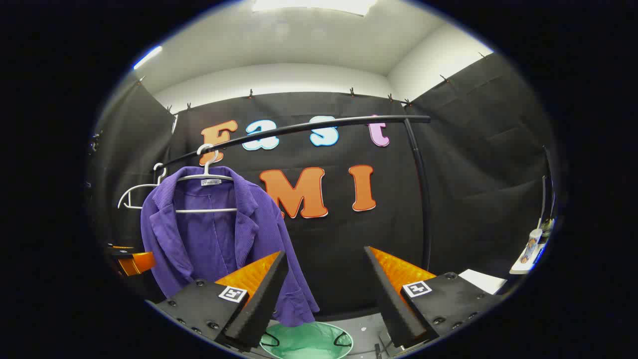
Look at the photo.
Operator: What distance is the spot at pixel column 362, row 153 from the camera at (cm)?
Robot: 104.4
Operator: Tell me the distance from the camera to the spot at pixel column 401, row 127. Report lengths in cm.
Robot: 118.9
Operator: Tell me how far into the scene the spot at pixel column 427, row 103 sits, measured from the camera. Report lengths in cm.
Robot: 109.3
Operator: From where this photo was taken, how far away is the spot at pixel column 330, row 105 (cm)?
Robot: 112.4
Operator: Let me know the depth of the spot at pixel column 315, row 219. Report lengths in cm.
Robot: 92.1
